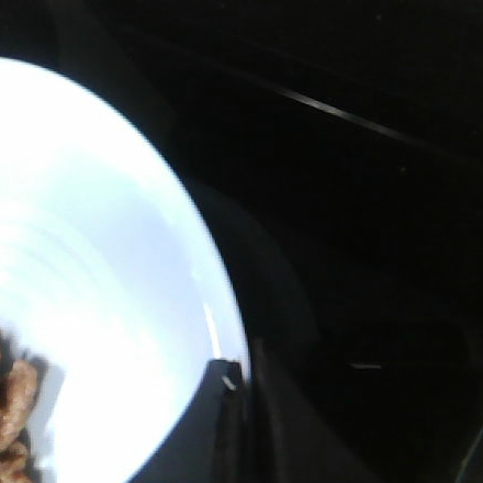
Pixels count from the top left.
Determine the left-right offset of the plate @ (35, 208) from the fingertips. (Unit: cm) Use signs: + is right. -6
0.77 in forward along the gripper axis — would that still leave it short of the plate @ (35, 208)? Yep
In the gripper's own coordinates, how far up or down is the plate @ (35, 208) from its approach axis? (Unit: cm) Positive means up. 3
